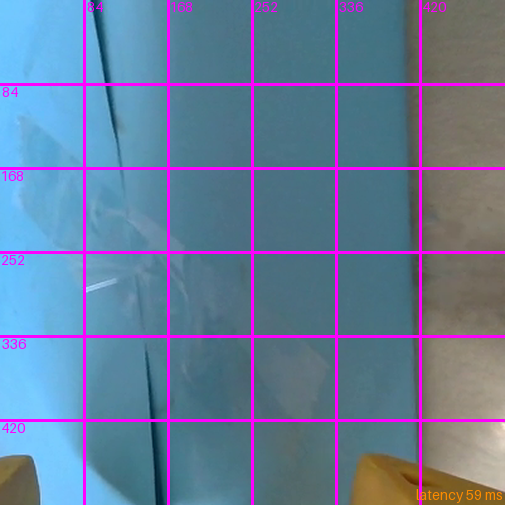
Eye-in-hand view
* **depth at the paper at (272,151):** 79 millimeters
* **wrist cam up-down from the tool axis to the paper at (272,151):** up by 58 millimeters
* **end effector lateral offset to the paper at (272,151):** right by 12 millimeters
